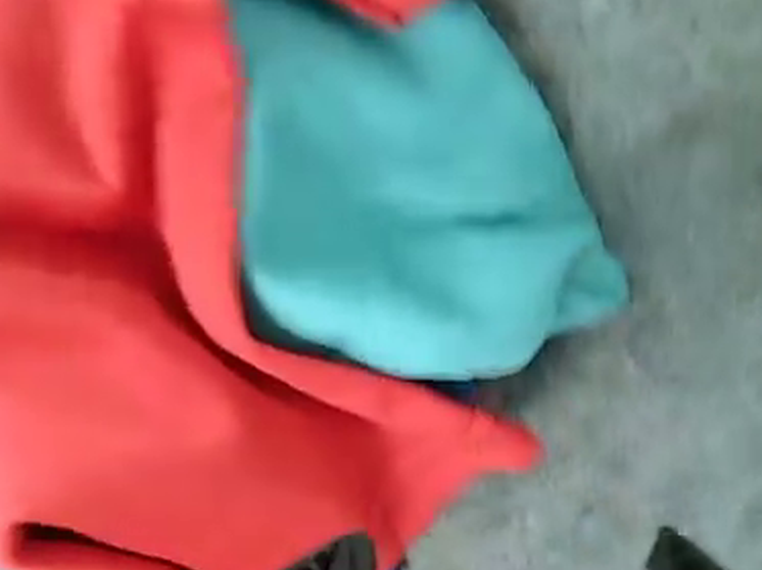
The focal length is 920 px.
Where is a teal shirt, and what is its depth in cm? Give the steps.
Pixel: (395, 221)
Endpoints: (419, 17), (439, 380)
Size in the image = √((439 - 419)² + (380 - 17)²) = 364 px
Real size ≈ 8.2 cm
Distance from the camera = focal length · real size / size in the image = 920 · 8.2 / 364 = 20.7 cm
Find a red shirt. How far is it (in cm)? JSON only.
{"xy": [7, 262], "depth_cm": 17.5}
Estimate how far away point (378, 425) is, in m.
0.208
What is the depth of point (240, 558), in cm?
19.2
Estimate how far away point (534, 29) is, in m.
0.236
